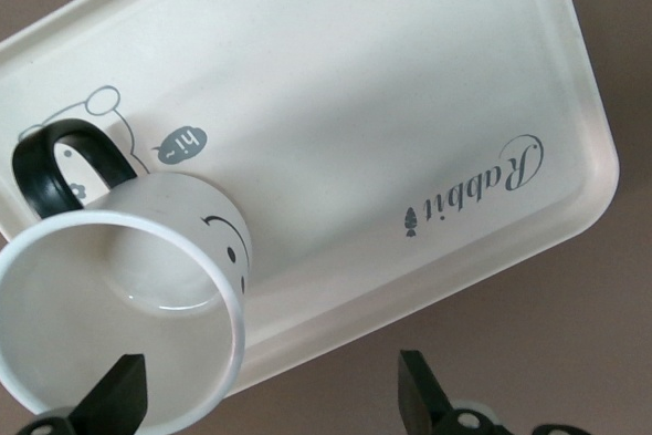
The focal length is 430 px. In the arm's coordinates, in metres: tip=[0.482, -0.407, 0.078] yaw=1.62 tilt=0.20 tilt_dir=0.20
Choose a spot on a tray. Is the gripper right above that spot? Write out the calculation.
Tray: pixel (385, 92)
Spot straight below the gripper: (278, 267)
Error right in the image ≈ 0.059 m
Error up in the image ≈ 0.095 m
Image right, in the arm's axes = (cos(yaw), sin(yaw)) = (cos(1.62), sin(1.62)) = (-0.049, 0.999)
Image up, in the arm's axes = (-sin(yaw), cos(yaw)) = (-0.999, -0.049)
Move = error right · image right + error up · image up = 0.059 · (-0.049, 0.999) + 0.095 · (-0.999, -0.049) = (-0.098, 0.054) m
Goal = tip + move = (0.482, -0.407) + (-0.098, 0.054) = (0.384, -0.353) m
Length of the move = √((-0.098)² + 0.054²) = 0.112 m
Lined up (within 0.02 m)? 0.112 ≥ 0.02, so no
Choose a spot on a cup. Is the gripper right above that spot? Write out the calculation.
Cup: pixel (139, 271)
Spot straight below the gripper: (278, 267)
Error right in the image ≈ -0.077 m
Error up in the image ≈ 0.003 m
Image right, in the arm's axes = (cos(yaw), sin(yaw)) = (cos(1.62), sin(1.62)) = (-0.049, 0.999)
Image up, in the arm's axes = (-sin(yaw), cos(yaw)) = (-0.999, -0.049)
Move = error right · image right + error up · image up = -0.077 · (-0.049, 0.999) + 0.003 · (-0.999, -0.049) = (0.001, -0.077) m
Goal = tip + move = (0.482, -0.407) + (0.001, -0.077) = (0.483, -0.484) m
Length of the move = √(0.001² + (-0.077)²) = 0.077 m
Lined up (within 0.02 m)? 0.077 ≥ 0.02, so no
